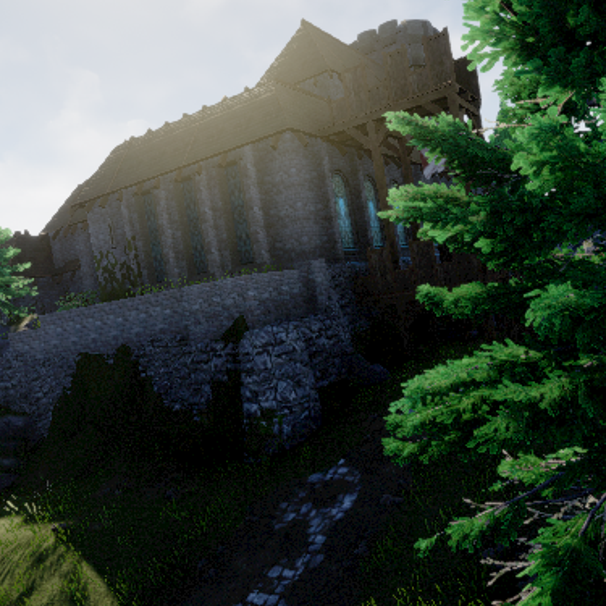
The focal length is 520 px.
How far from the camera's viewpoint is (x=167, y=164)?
27.0 meters

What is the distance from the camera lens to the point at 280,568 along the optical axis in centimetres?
1213

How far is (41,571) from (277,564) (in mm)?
7020

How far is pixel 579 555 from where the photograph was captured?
10.5ft

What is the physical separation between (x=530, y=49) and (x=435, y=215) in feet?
5.11

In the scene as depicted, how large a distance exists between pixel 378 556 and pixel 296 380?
7.88 metres

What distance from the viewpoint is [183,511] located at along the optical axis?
15.9 m

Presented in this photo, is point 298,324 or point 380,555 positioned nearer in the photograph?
point 380,555

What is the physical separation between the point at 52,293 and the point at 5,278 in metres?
6.99

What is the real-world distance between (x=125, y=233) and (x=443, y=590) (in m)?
25.7

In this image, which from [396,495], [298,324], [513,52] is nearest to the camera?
[513,52]

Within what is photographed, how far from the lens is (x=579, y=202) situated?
127 inches

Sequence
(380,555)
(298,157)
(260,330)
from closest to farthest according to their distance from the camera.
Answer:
(380,555)
(260,330)
(298,157)

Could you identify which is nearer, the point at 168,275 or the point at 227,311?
the point at 227,311

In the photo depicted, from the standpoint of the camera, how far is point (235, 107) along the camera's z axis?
2562 cm

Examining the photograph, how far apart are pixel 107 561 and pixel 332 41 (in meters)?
35.1

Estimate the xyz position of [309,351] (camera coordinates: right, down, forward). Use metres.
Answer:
(0.34, 1.74, 19.21)

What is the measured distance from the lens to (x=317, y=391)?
1882 cm

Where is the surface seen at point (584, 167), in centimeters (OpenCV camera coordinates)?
(183, -89, 309)

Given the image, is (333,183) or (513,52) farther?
(333,183)

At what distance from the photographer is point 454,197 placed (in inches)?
177

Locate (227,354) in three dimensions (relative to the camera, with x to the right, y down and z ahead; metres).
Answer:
(-2.57, 1.80, 19.27)

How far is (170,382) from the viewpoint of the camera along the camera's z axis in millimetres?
21317
